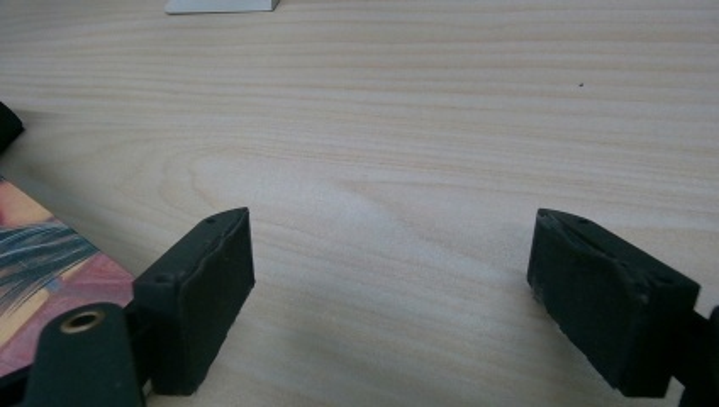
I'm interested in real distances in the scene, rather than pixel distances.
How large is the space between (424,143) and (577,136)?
53 millimetres

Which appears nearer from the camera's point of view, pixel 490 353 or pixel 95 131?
pixel 490 353

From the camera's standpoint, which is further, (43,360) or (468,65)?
(468,65)

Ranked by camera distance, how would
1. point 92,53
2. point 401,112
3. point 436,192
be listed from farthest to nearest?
point 92,53 > point 401,112 > point 436,192

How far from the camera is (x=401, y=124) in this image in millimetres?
147

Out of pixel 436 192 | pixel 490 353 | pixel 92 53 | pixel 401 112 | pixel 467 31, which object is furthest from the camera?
pixel 92 53

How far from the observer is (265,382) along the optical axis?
0.103 metres

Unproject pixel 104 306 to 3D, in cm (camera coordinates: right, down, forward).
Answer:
(-4.2, 1.7, 6.0)

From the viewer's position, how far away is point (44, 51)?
0.240 meters

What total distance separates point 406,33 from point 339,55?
0.112 ft

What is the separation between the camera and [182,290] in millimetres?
59

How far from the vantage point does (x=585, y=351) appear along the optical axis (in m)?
0.072

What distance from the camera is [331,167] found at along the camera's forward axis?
142 millimetres

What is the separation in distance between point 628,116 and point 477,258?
3.08 inches

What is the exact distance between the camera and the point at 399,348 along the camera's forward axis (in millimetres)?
101

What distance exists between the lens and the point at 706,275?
97mm

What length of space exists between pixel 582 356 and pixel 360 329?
58 millimetres

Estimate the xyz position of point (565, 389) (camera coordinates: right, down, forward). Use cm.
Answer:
(5.1, 4.6, 8.9)

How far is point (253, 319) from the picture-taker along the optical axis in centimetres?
11.4

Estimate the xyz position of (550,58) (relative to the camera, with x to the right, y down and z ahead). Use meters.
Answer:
(0.079, -0.060, 0.152)

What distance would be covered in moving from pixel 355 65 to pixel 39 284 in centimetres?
14.3

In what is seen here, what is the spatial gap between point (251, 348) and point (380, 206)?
0.061 meters
